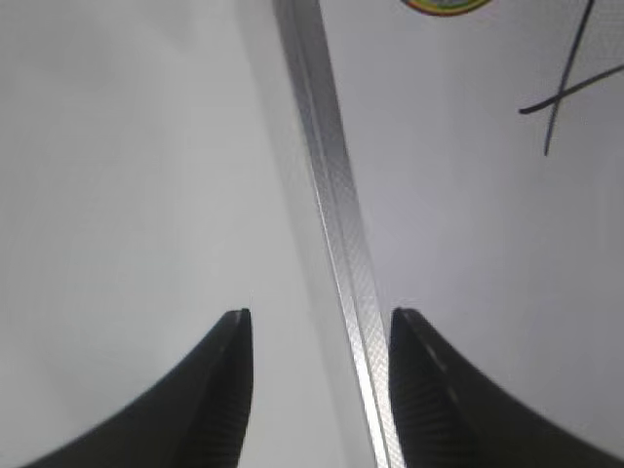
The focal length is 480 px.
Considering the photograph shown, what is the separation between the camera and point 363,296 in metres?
0.228

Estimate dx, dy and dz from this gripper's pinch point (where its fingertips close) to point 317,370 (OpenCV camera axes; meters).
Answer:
(0.000, 0.042, 0.123)

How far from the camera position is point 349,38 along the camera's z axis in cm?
19.1

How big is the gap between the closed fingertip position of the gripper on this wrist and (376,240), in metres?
0.106

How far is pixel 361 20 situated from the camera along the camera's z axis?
7.42 inches

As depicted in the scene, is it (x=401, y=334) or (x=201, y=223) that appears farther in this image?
(x=201, y=223)

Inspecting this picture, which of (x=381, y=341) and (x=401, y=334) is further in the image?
(x=381, y=341)

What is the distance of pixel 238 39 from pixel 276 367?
156 mm

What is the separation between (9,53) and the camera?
0.199 meters

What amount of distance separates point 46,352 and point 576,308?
260 millimetres

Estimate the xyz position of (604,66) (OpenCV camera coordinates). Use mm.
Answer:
(116, -60, 192)

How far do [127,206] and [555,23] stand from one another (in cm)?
19.3

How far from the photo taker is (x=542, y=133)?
0.656ft

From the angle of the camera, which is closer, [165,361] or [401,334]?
[401,334]

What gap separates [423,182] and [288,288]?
8.0 centimetres

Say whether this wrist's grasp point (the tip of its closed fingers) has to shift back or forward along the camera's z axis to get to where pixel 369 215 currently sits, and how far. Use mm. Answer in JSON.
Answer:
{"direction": "forward", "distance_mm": 96}

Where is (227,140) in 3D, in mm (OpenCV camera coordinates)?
(-37, -33, 208)

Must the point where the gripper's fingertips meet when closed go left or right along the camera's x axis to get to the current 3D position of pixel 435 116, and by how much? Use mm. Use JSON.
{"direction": "right", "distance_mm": 48}

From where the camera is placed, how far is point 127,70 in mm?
199

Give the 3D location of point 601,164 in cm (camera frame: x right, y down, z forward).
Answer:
(12.1, -2.2, 20.2)

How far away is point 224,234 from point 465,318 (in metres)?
0.121

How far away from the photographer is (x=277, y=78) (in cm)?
19.9

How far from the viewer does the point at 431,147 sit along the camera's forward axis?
20.5cm

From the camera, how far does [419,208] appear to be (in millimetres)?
214

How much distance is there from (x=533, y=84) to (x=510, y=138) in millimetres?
23
